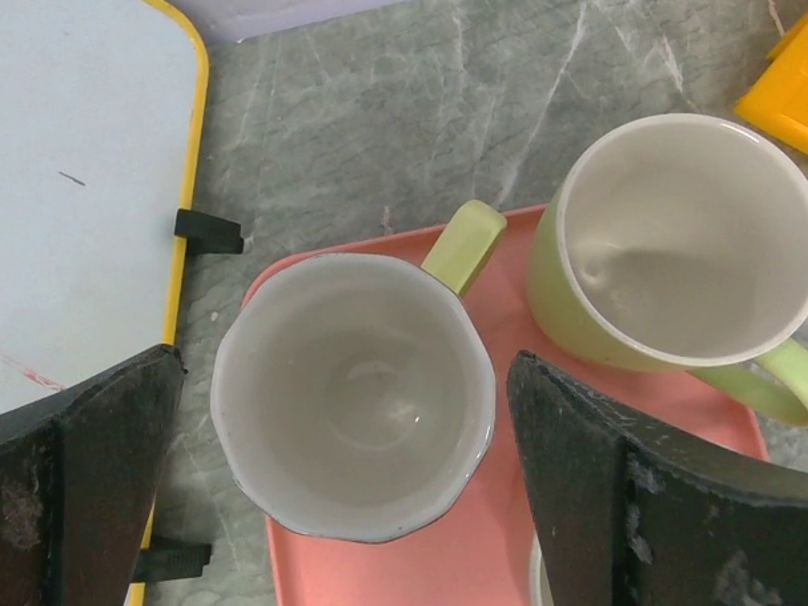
- Pushing the pale green mug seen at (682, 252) leftward: does that bring it nearer the image centre?
= yes
- Swinging the camera right or left would put the pale green mug closer to the centre of view. Which is it?
= right
